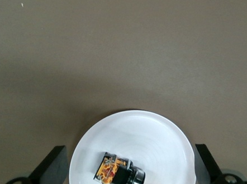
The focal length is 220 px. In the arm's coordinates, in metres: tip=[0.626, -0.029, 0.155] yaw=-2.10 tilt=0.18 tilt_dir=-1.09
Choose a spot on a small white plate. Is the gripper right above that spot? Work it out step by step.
Small white plate: at (138, 139)
Going straight down, the gripper lands at: (126, 114)
Error right in the picture ≈ 0.018 m
Error up in the picture ≈ -0.039 m
Picture right, in the arm's axes = (cos(yaw), sin(yaw)) = (cos(-2.10), sin(-2.10)) = (-0.505, -0.863)
Picture up, in the arm's axes = (-sin(yaw), cos(yaw)) = (0.863, -0.505)
Move = error right × picture right + error up × picture up = 0.018 × (-0.505, -0.863) + (-0.039) × (0.863, -0.505) = (-0.043, 0.004) m
New position = tip + move = (0.626, -0.029) + (-0.043, 0.004) = (0.583, -0.025) m
Length of the move = √((-0.043)² + 0.004²) = 0.043 m
Lined up (within 0.02 m)? 0.043 ≥ 0.02, so no
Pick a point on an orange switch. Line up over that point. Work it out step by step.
Orange switch: at (118, 174)
Going straight down, the gripper lands at: (126, 114)
Error right in the picture ≈ -0.011 m
Error up in the picture ≈ -0.080 m
Picture right, in the arm's axes = (cos(yaw), sin(yaw)) = (cos(-2.10), sin(-2.10)) = (-0.505, -0.863)
Picture up, in the arm's axes = (-sin(yaw), cos(yaw)) = (0.863, -0.505)
Move = error right × picture right + error up × picture up = -0.011 × (-0.505, -0.863) + (-0.080) × (0.863, -0.505) = (-0.063, 0.050) m
New position = tip + move = (0.626, -0.029) + (-0.063, 0.050) = (0.563, 0.021) m
Length of the move = √((-0.063)² + 0.050²) = 0.080 m
Lined up before the move (within 0.02 m)? 0.080 ≥ 0.02, so no
